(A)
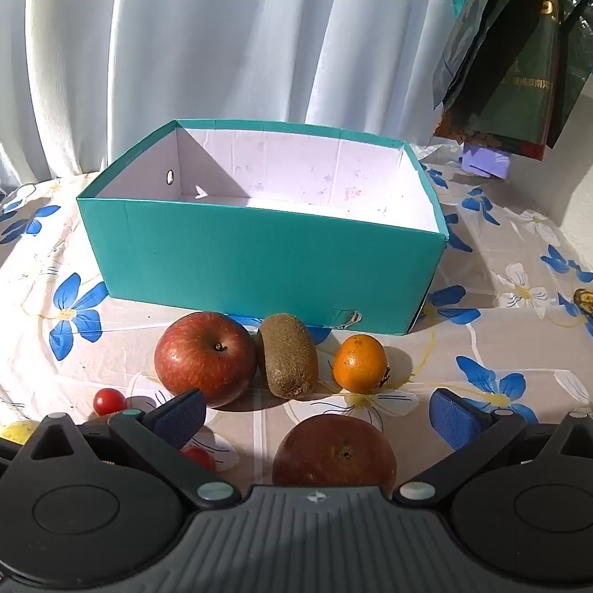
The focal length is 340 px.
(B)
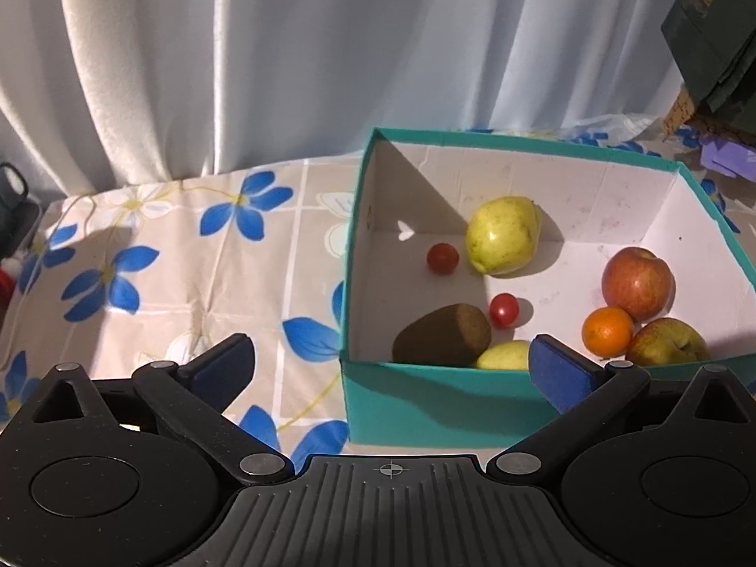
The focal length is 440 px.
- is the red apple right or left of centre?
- Right.
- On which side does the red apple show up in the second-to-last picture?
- Left.
